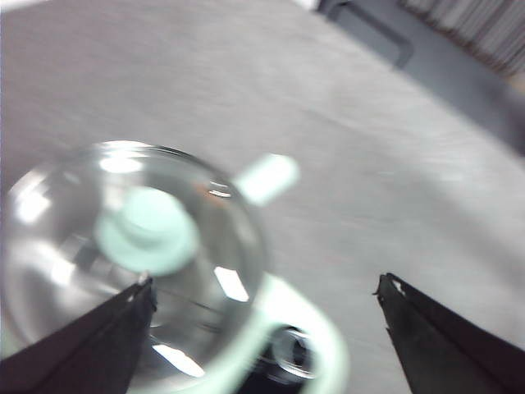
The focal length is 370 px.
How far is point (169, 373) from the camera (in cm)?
21.0
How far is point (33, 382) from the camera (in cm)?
6.9
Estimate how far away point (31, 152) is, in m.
0.391
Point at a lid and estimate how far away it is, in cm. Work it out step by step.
Pixel: (102, 217)
Edges: (5, 212), (250, 305)
Size in the image = √((250 − 5)² + (305 − 212)²) = 262 px
Real size ≈ 14.8 cm
Depth = focal length × real size / size in the image = 370 × 14.8 / 262 = 20.9 cm
